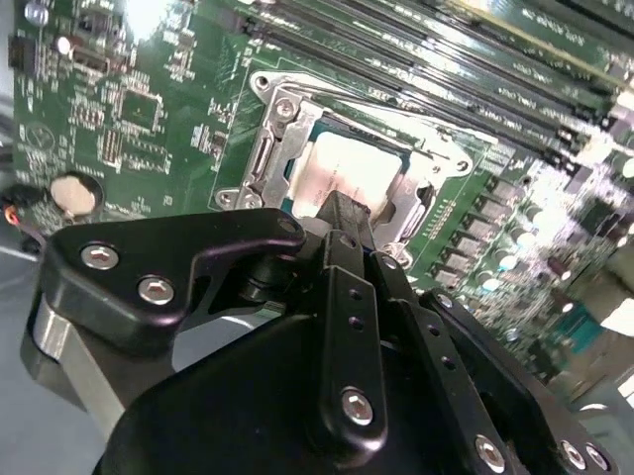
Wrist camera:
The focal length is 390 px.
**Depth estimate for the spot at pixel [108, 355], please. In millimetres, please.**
69 millimetres

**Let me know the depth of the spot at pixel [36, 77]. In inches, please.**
6.4 inches

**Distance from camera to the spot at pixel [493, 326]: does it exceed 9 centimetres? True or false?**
True

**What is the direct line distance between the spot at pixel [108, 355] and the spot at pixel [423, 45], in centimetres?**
14.9 centimetres

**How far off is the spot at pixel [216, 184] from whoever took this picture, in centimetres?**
18.4 centimetres

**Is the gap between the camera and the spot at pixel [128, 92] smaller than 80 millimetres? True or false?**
False

